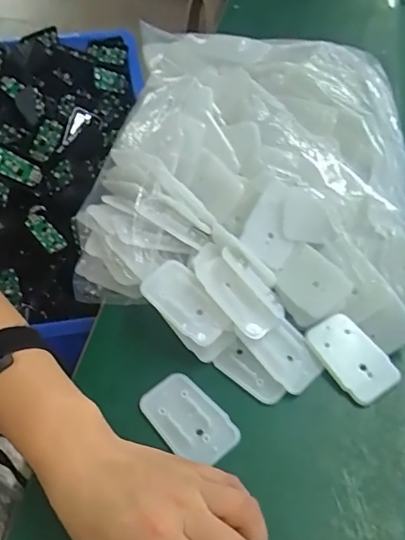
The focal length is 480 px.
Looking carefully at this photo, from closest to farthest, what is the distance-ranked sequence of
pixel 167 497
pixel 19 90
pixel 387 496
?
pixel 167 497
pixel 387 496
pixel 19 90

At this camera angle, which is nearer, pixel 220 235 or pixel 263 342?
pixel 263 342

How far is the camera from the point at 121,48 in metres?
0.839

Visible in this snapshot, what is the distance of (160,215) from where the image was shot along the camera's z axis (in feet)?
1.286

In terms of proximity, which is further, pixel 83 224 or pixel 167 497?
pixel 83 224

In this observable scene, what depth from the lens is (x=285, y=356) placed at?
360 mm

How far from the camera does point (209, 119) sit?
17.06 inches

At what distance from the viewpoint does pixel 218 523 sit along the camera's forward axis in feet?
0.810

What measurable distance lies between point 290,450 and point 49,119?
1.948 feet

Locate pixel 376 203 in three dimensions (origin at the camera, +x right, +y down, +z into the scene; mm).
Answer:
(132, -50, 379)

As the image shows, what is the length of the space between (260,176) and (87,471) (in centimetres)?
27.2

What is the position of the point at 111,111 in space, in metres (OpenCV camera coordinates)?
(-0.141, -0.242, 0.763)

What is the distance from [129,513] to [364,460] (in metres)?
0.166

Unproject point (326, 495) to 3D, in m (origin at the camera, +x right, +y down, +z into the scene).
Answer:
(0.081, 0.147, 0.305)

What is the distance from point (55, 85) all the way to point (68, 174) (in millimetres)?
199

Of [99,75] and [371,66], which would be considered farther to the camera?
[99,75]

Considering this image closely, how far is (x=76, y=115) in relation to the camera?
2.345 feet

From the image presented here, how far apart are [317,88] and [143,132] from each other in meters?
0.156

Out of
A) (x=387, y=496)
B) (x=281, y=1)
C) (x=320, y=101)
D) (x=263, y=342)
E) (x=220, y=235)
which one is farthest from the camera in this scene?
(x=281, y=1)

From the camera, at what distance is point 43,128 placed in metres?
0.710

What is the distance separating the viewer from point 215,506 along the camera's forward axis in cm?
25.4

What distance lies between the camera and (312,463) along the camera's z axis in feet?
1.034

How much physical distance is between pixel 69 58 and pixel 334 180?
0.577m
